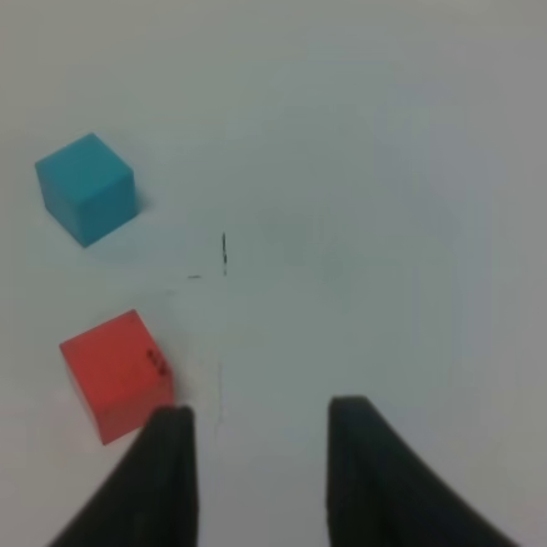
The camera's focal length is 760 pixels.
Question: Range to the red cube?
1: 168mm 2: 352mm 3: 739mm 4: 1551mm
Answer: 2

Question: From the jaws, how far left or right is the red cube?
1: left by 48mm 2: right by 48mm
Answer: 1

